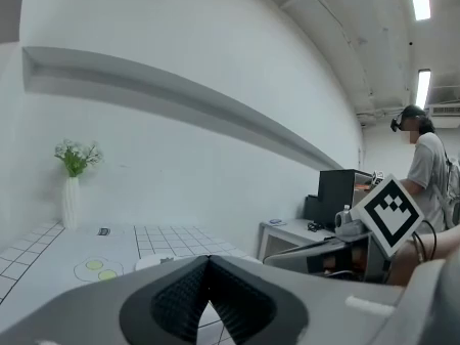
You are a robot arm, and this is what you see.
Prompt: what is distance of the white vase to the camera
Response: 47.5 centimetres.

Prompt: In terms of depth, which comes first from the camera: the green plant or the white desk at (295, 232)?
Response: The green plant.

